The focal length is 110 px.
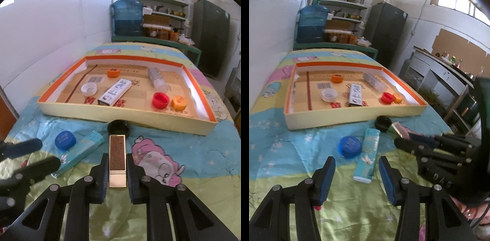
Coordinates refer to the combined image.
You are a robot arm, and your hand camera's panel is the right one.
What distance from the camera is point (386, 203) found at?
0.110 m

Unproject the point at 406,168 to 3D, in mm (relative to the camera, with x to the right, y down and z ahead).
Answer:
(58, 70, 154)

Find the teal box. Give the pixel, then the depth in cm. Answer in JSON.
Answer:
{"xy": [368, 150], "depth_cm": 14.7}

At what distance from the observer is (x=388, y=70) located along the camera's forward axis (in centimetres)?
37.5

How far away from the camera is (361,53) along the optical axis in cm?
67.5

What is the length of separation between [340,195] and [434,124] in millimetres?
289

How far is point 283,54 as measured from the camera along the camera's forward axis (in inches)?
14.79

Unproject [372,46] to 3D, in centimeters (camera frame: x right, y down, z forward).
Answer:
(9.2, -136.3, 178.1)

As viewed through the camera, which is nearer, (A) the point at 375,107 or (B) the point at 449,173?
(B) the point at 449,173

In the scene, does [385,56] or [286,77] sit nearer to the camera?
[286,77]

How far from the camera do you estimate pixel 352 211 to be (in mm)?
91

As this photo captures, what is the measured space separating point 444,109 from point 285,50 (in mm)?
1552

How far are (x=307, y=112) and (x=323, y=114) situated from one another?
22mm

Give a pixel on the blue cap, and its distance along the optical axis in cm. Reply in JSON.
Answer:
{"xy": [349, 146], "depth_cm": 13.8}

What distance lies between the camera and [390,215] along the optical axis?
98mm

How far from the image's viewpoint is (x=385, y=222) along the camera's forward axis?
9.0cm

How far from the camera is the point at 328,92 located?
0.208 meters

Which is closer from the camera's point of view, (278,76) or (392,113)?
(392,113)

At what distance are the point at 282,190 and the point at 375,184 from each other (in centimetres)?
10.5
